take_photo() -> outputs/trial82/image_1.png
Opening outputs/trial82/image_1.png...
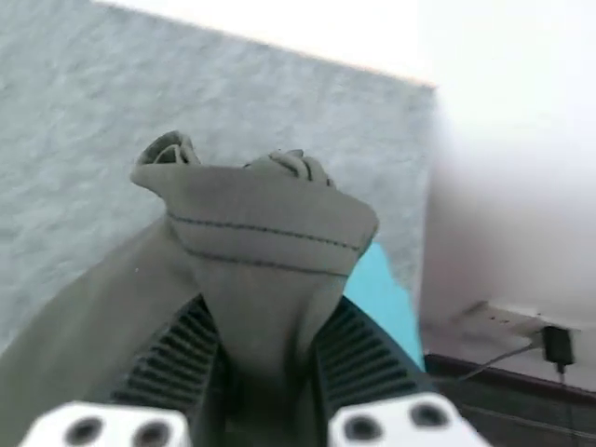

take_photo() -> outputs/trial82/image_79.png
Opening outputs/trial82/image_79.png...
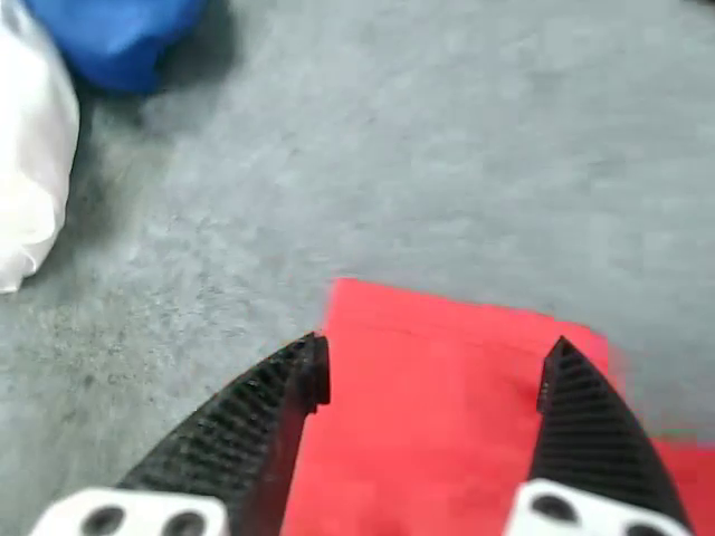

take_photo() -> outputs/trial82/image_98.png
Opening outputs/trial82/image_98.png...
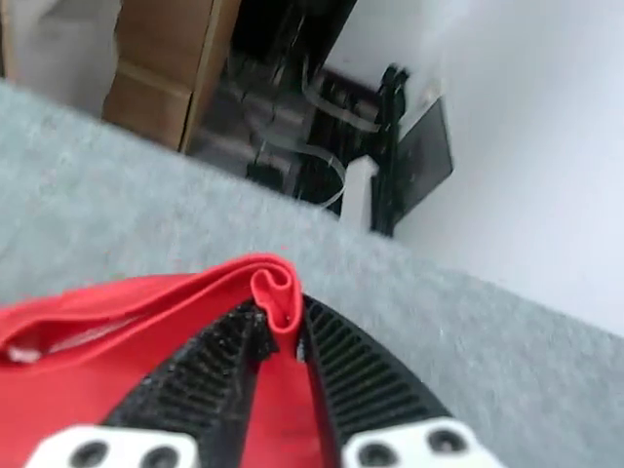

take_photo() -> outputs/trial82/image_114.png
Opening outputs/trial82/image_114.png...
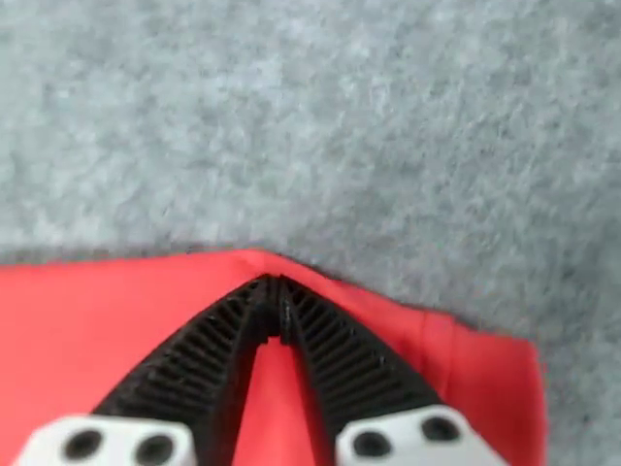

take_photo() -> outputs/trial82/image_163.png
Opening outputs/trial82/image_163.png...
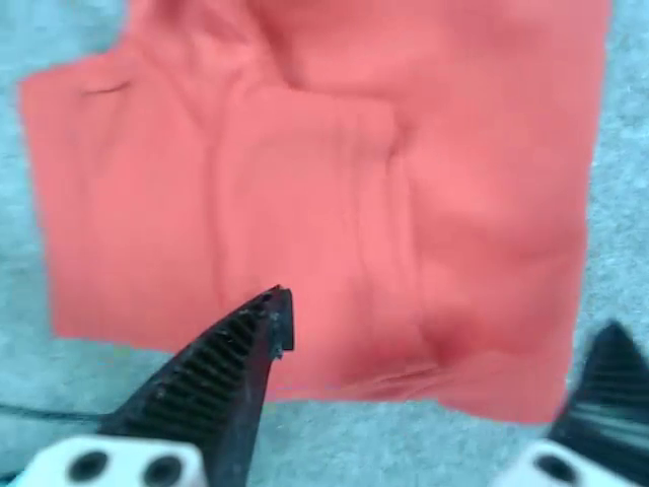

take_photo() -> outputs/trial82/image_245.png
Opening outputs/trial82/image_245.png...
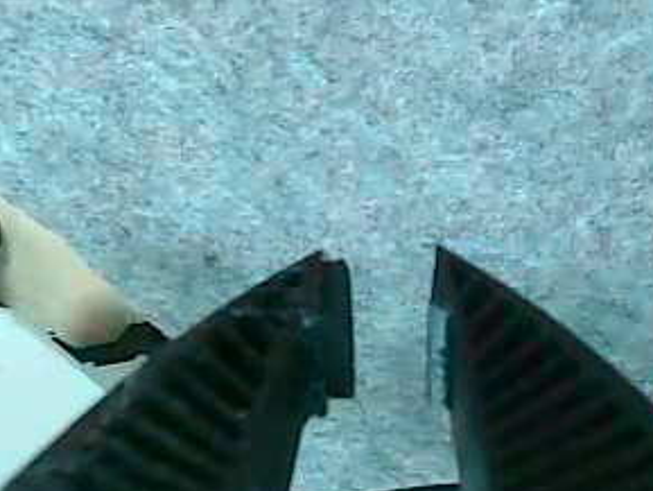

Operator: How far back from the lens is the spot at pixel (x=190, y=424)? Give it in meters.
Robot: Approximately 0.104 metres.
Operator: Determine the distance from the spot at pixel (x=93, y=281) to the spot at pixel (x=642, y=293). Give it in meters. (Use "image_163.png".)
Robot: Looks like 0.231 metres.
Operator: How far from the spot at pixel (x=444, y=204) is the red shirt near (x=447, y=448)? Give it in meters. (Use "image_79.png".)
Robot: About 0.097 metres.
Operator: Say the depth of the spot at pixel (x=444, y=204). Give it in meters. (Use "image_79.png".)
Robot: That's 0.215 metres.
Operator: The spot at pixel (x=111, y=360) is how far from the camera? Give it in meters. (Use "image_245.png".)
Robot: Maybe 0.250 metres.
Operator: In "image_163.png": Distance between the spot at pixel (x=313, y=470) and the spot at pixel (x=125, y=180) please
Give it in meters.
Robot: The distance is about 0.172 metres.
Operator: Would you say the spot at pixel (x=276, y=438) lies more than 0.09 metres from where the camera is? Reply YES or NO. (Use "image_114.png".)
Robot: YES
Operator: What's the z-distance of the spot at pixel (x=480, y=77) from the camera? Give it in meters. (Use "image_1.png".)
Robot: The spot at pixel (x=480, y=77) sits about 0.324 metres away.
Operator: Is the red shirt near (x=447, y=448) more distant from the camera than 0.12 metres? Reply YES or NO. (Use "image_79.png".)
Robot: YES
